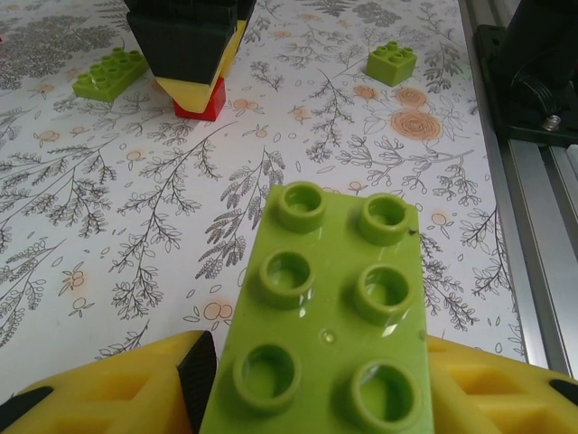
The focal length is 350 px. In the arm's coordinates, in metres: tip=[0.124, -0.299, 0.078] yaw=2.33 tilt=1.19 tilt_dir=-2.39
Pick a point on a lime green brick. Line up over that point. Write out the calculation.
Lime green brick: at (330, 316)
Spot straight below the gripper: (298, 346)
Gap right in the image ~ 0.004 m
Gap up in the image ~ -0.008 m, after correcting for the viewing angle (in raw pixels, the point is above the landing spot)
Image right, in the arm's axes = (cos(yaw), sin(yaw)) = (cos(2.33), sin(2.33)) = (-0.688, 0.725)
Image up, in the arm's axes = (-sin(yaw), cos(yaw)) = (-0.725, -0.688)
Move = gap right * image right + gap up * image up = 0.004 * (-0.688, 0.725) + (-0.008) * (-0.725, -0.688) = (0.003, 0.008) m
Goal = tip + move = (0.124, -0.299) + (0.003, 0.008) = (0.127, -0.291) m
Distance to move = sqrt(0.003**2 + 0.008**2) = 0.009 m
Lined up to begin with (within 0.02 m)? 0.009 < 0.02, so yes
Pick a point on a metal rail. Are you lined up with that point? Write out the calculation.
Metal rail: at (533, 226)
Spot straight below the gripper: (298, 346)
Gap right in the image ~ 0.147 m
Gap up in the image ~ 0.102 m
Image right, in the arm's axes = (cos(yaw), sin(yaw)) = (cos(2.33), sin(2.33)) = (-0.688, 0.725)
Image up, in the arm's axes = (-sin(yaw), cos(yaw)) = (-0.725, -0.688)
Move = gap right * image right + gap up * image up = 0.147 * (-0.688, 0.725) + 0.102 * (-0.725, -0.688) = (-0.175, 0.036) m
Goal = tip + move = (0.124, -0.299) + (-0.175, 0.036) = (-0.051, -0.263) m
Distance to move = sqrt((-0.175)**2 + 0.036**2) = 0.179 m
Lined up (within 0.02 m)? 0.179 >= 0.02, so no
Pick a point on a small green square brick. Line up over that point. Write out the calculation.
Small green square brick: at (391, 63)
Spot straight below the gripper: (298, 346)
Gap right in the image ~ 0.084 m
Gap up in the image ~ 0.262 m
Image right, in the arm's axes = (cos(yaw), sin(yaw)) = (cos(2.33), sin(2.33)) = (-0.688, 0.725)
Image up, in the arm's axes = (-sin(yaw), cos(yaw)) = (-0.725, -0.688)
Move = gap right * image right + gap up * image up = 0.084 * (-0.688, 0.725) + 0.262 * (-0.725, -0.688) = (-0.248, -0.119) m
Goal = tip + move = (0.124, -0.299) + (-0.248, -0.119) = (-0.124, -0.418) m
Distance to move = sqrt((-0.248)**2 + (-0.119)**2) = 0.275 m
Lined up to begin with (within 0.02 m)? 0.275 >= 0.02, so no
